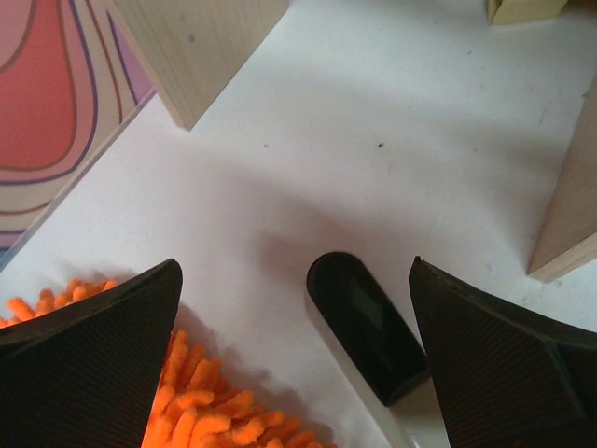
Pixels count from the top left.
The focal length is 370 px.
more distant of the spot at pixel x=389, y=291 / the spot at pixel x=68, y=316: the spot at pixel x=389, y=291
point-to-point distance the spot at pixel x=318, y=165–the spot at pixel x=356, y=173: 3 centimetres
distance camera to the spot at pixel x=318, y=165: 25 centimetres
